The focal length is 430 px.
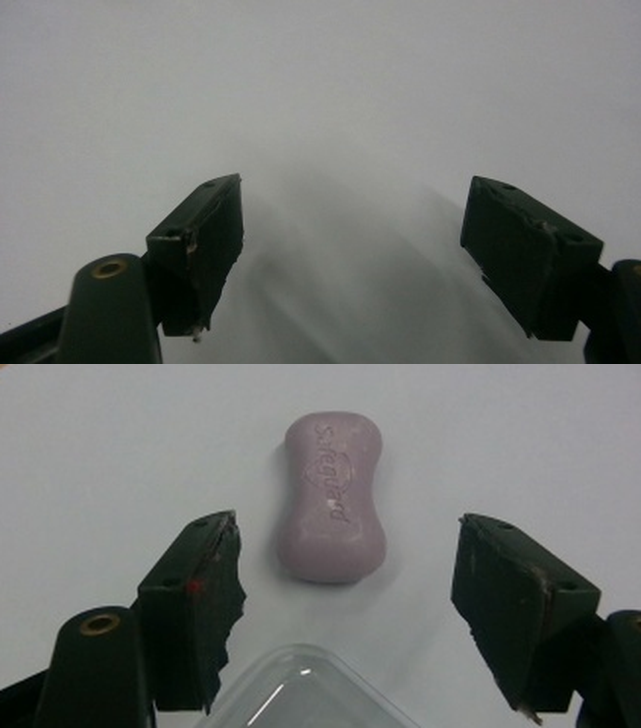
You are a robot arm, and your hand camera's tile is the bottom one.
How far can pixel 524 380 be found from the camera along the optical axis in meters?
0.26

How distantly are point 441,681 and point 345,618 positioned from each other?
0.05m

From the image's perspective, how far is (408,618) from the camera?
0.20 meters

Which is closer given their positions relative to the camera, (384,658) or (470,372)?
(384,658)

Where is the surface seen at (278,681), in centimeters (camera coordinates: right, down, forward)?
(-1.9, 6.0, 19.2)

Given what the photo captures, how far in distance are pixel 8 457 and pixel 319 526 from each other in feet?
0.68

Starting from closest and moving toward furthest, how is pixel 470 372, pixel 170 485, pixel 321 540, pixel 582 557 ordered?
pixel 321 540, pixel 582 557, pixel 170 485, pixel 470 372

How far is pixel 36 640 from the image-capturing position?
205 millimetres

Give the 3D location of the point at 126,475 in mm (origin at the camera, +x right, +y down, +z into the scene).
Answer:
(-114, -41, 245)

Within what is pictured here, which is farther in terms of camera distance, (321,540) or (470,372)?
(470,372)

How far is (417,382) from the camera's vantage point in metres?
0.27

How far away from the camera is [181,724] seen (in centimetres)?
18.6

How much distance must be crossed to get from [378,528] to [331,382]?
0.12m

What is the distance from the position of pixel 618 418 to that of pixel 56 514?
327 millimetres

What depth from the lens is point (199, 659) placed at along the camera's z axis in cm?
7.5

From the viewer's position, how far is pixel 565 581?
0.07 meters

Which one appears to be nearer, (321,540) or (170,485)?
(321,540)

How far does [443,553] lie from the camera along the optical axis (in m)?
0.21

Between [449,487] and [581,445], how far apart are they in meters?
0.08

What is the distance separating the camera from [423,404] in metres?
0.26

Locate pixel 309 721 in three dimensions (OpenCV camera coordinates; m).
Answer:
(-0.005, 0.075, 0.185)

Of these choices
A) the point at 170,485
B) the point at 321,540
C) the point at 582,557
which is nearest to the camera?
the point at 321,540

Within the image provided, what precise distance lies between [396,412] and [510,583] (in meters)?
0.19
